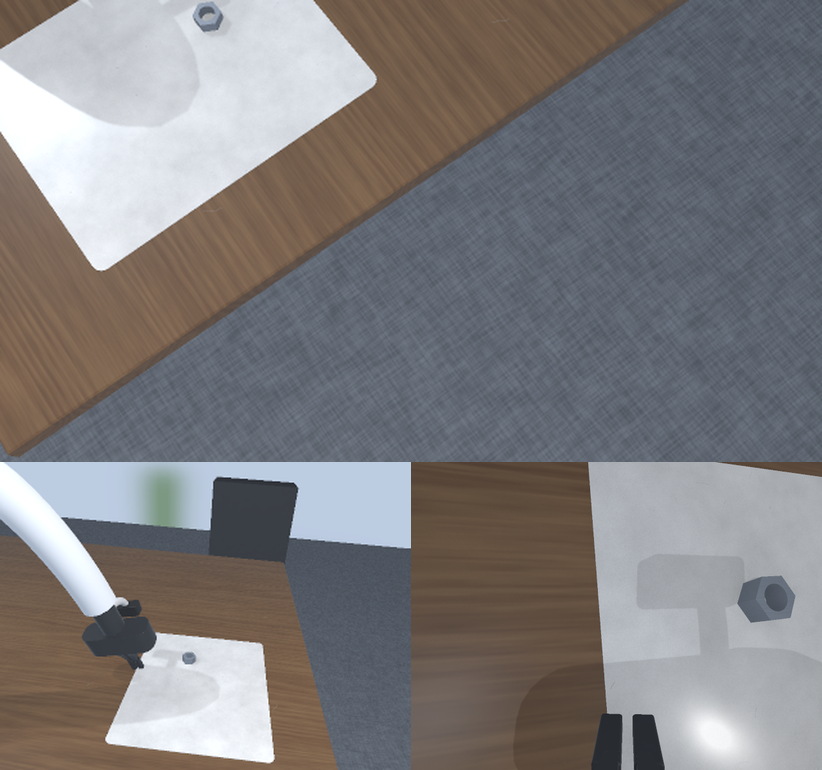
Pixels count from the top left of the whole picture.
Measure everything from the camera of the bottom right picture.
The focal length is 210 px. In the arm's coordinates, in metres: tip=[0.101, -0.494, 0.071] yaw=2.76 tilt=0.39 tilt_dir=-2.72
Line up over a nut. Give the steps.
Nut: at (773, 597)
Going straight down, the gripper lands at: (621, 714)
Error right in the image ≈ 0.098 m
Error up in the image ≈ 0.066 m
Image right, in the arm's axes = (cos(yaw), sin(yaw)) = (cos(2.76), sin(2.76)) = (-0.928, 0.372)
Image up, in the arm's axes = (-sin(yaw), cos(yaw)) = (-0.372, -0.928)
Move = error right × image right + error up × image up = 0.098 × (-0.928, 0.372) + 0.066 × (-0.372, -0.928) = (-0.115, -0.025) m
Goal = tip + move = (0.101, -0.494) + (-0.115, -0.025) = (-0.014, -0.519) m
Length of the move = √((-0.115)² + (-0.025)²) = 0.118 m
Already lined up (within 0.02 m)? 0.118 ≥ 0.02, so no
